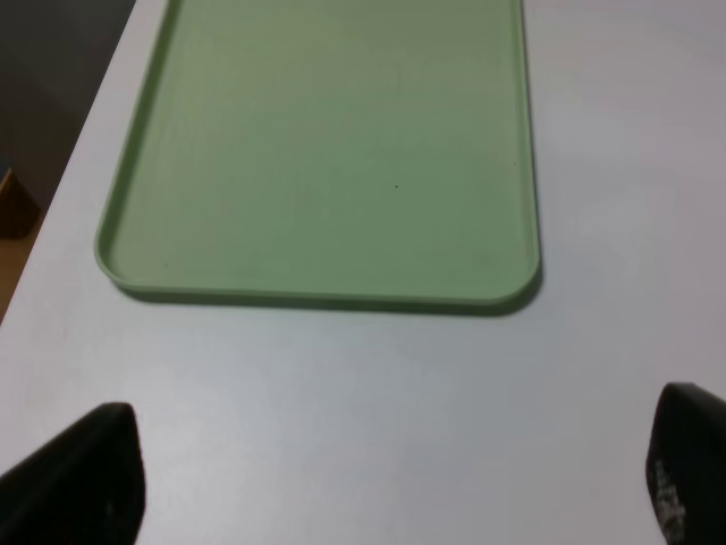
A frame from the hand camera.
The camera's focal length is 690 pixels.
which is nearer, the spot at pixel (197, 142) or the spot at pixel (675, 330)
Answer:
The spot at pixel (675, 330).
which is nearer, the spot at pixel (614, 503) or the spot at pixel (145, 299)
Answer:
The spot at pixel (614, 503).
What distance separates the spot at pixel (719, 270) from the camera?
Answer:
39.9 cm.
